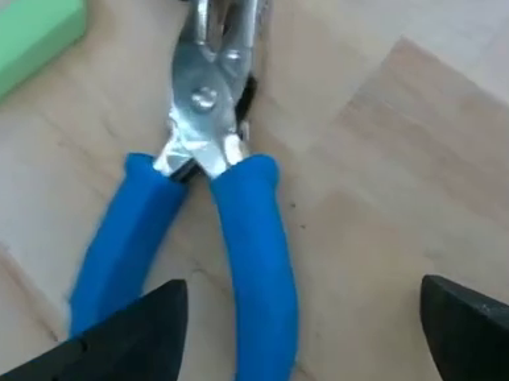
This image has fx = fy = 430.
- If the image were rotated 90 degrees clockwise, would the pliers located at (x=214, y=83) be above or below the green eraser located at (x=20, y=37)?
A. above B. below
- B
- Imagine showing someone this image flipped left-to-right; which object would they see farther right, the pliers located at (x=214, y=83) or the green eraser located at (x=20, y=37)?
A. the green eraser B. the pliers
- A
